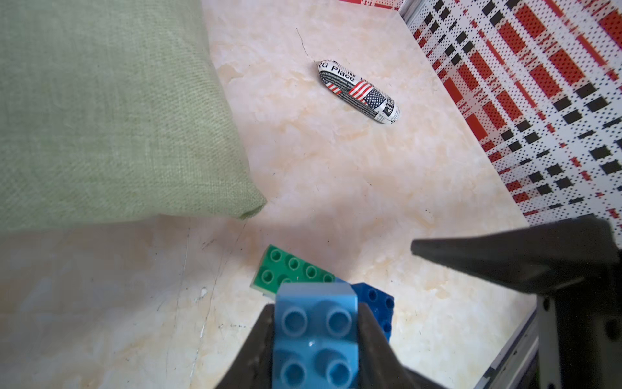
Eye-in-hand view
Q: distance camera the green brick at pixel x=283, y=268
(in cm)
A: 17.5
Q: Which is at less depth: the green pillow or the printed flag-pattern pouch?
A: green pillow
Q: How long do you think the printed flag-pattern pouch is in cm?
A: 15.8
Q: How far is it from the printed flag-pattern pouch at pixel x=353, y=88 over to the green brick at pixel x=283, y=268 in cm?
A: 29.4
